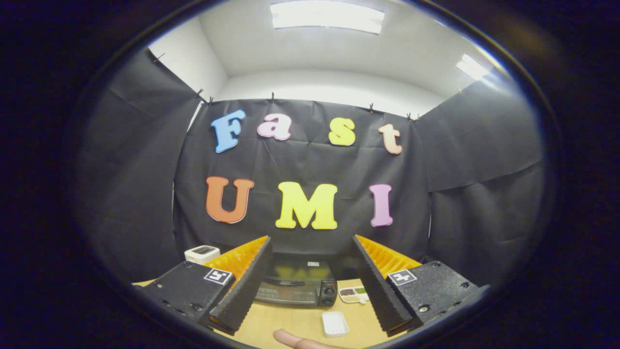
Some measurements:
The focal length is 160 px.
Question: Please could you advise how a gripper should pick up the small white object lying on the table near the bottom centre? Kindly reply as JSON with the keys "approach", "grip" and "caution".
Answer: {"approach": "Come in from above with the jaws open, one on either side of the object", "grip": "Close gently on two opposite sides", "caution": "Keep clear of the person's fingertip nearby and the dark equipment behind it"}

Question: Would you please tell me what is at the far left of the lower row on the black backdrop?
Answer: It is a reddish-orange letter U.

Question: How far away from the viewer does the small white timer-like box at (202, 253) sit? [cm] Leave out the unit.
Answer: 54.2

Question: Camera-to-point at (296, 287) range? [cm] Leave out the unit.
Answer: 38.7

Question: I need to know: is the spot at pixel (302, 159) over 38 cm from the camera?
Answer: Yes.

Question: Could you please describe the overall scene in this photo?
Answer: A fisheye camera looks past two gripper jaws towards a light wooden table with a few items on it, including some dark equipment and small white objects. Behind the table, black cloth hangs as a backdrop with large colourful letters on it, and bright ceiling lights shine above. Part of a fingertip is also visible at the bottom of the view.

